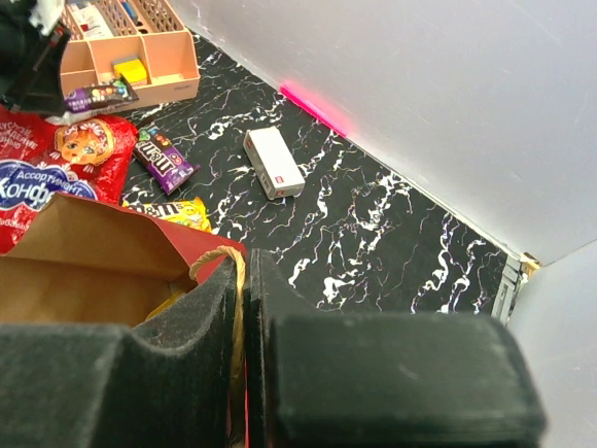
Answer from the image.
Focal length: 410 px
**Question:** Does the small white box at (278, 171) have a width smaller than 10 centimetres?
**Answer:** Yes.

**Question:** Moving the small white box at (278, 171) toward the paper bag at (93, 261): up or down, as seen in the picture?
**Answer:** down

**Question:** In the picture, is the paper bag at (93, 261) further left or further right than the small white box at (278, 171)?
**Answer:** left

